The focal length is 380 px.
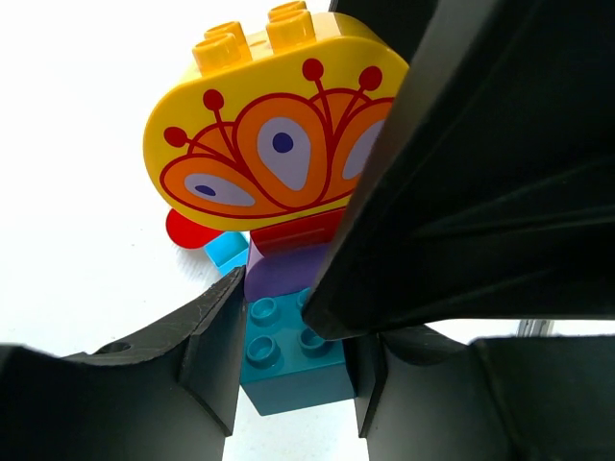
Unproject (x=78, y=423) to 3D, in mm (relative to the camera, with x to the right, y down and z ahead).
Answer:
(-29, 24, 47)

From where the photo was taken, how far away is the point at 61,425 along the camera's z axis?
0.145 ft

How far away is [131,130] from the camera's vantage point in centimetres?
34.7

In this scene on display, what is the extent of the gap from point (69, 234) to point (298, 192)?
0.31 m

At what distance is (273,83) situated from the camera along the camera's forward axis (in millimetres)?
76

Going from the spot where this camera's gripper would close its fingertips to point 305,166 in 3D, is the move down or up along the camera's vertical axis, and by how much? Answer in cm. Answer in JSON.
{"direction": "up", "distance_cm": 3.3}

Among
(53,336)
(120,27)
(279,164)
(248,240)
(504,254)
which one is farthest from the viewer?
(120,27)

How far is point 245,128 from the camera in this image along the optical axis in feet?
0.27

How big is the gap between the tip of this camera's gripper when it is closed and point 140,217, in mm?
242

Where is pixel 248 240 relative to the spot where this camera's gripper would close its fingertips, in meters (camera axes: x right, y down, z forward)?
(-0.042, -0.013, 0.143)

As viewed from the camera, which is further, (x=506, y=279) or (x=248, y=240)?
(x=248, y=240)

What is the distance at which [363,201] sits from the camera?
56 mm

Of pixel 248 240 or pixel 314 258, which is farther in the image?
pixel 248 240

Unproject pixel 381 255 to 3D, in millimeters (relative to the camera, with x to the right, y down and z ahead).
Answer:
(12, 3, 64)

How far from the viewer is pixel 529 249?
0.06 metres

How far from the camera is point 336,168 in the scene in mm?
90

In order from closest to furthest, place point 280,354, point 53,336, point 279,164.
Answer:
point 279,164 < point 280,354 < point 53,336

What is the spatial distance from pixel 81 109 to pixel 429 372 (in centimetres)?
39.5

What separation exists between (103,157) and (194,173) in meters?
0.31

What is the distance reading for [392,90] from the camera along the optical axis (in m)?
0.08

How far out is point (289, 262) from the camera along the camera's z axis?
120mm

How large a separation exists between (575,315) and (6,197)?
40.3cm

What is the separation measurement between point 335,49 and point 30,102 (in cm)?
37.6

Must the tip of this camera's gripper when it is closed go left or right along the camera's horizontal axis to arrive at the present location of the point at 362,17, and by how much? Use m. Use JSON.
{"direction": "right", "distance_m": 0.023}

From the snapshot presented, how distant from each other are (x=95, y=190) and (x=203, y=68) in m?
0.31

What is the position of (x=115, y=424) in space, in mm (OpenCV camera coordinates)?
(-29, 28, 55)

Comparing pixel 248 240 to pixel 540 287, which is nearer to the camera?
pixel 540 287
